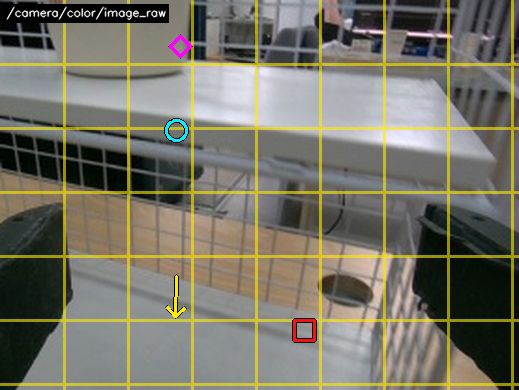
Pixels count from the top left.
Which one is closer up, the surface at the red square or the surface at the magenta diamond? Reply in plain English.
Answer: The surface at the magenta diamond, I think.
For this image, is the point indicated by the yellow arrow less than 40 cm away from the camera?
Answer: yep
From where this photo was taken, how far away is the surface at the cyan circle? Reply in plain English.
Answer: Looks like 13.2 cm.
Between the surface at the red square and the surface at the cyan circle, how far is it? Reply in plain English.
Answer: 22.3 cm or so.
